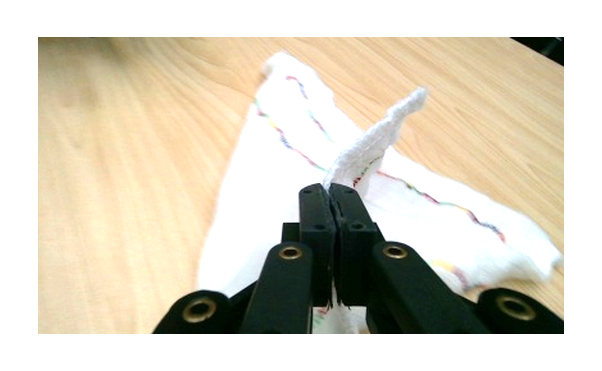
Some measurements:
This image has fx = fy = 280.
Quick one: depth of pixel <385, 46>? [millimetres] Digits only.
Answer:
314
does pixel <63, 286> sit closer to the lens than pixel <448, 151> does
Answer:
Yep
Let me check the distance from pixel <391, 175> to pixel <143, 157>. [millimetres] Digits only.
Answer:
177
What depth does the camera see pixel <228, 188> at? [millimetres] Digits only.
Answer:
180
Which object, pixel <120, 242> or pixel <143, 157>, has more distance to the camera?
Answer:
pixel <143, 157>
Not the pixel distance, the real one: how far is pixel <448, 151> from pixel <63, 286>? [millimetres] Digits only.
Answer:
270
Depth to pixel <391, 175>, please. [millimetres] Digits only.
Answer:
201
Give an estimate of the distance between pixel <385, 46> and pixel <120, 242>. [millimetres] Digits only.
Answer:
316
